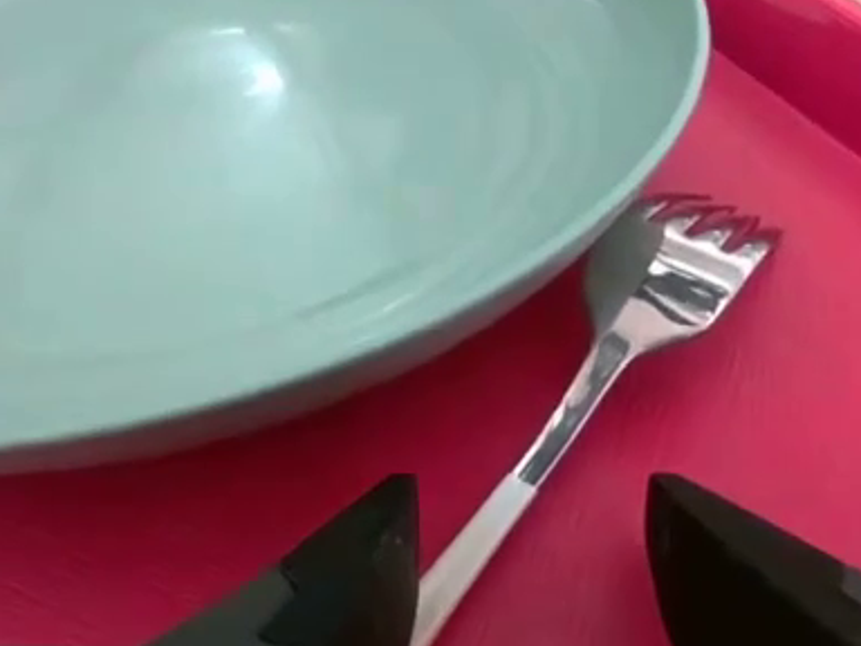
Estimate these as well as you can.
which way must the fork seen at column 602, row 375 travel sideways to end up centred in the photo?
Left.
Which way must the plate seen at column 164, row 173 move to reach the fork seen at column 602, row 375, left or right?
Right.
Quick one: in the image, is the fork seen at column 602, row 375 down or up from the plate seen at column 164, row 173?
Down.
